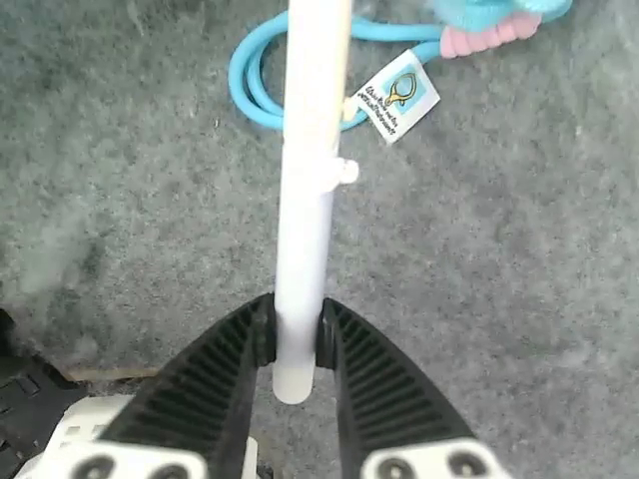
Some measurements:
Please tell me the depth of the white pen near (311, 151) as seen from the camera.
Estimated at 0.096 metres.
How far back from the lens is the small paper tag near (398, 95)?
Estimated at 0.190 metres.
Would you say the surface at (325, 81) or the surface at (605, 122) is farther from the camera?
I think the surface at (605, 122).
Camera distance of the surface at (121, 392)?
0.209 metres.
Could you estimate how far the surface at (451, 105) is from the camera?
That's 0.196 metres.
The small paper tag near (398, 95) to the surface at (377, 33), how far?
It's about 0.026 metres.
